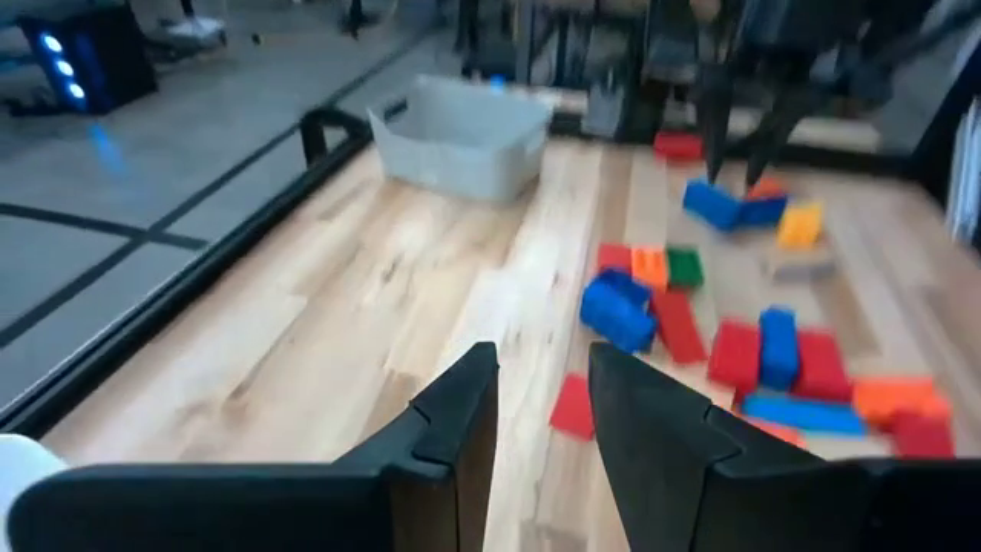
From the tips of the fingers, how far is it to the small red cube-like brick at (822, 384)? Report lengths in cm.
Roughly 32.7 cm
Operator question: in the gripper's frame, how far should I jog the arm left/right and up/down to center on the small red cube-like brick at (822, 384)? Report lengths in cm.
Right by 21.9 cm, down by 13.1 cm
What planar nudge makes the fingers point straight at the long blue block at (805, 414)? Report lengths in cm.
Right by 20.4 cm, down by 14.9 cm
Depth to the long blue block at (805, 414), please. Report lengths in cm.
Roughly 34.1 cm
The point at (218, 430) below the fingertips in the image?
Yes
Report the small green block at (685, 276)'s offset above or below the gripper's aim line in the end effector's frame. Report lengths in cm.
Down by 9.7 cm
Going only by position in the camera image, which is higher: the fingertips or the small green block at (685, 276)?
The small green block at (685, 276)
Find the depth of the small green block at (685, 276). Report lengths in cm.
Roughly 45.6 cm
